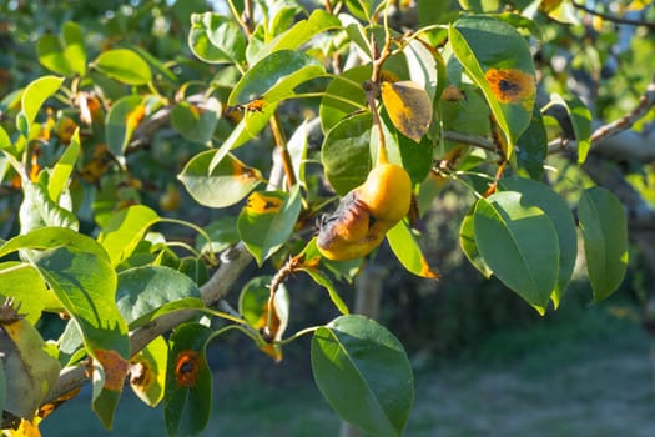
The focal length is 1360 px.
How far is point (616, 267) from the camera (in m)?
0.756
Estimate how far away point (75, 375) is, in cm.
66.2
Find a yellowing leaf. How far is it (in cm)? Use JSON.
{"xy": [408, 108], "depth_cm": 65.3}
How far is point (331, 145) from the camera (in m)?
0.716
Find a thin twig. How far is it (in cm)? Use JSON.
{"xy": [282, 149], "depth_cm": 82.5}
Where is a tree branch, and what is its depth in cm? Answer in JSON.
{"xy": [166, 321], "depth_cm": 71.7}
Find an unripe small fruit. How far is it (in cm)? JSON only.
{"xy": [366, 214], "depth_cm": 63.2}
